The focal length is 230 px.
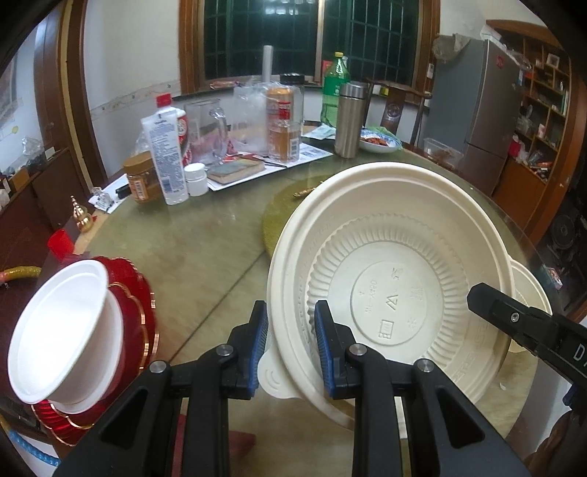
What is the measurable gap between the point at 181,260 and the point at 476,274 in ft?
1.105

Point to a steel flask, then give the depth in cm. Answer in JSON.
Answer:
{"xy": [348, 121], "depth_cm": 47.0}

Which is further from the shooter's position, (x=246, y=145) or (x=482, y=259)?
(x=246, y=145)

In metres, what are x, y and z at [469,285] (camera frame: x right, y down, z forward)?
(0.124, 0.026, 0.120)

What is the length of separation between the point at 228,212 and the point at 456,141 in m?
1.585

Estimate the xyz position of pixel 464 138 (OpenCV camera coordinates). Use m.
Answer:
(1.138, -0.720, 1.022)

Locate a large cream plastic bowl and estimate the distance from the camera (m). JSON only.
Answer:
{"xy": [389, 271], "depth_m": 0.143}

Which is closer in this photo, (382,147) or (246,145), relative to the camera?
(246,145)

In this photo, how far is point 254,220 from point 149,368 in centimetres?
31.5

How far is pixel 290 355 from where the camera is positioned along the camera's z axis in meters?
0.081

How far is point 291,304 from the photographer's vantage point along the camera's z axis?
0.302 feet

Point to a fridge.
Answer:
(477, 106)

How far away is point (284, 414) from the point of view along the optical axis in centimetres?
17.0

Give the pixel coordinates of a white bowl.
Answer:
[62, 326]

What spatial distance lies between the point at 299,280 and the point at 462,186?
0.693 meters

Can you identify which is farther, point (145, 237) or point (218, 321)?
point (145, 237)

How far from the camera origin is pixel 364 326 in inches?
5.09

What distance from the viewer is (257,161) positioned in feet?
1.464

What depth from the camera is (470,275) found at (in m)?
0.120

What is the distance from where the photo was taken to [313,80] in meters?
1.318

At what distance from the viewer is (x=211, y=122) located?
0.372 m
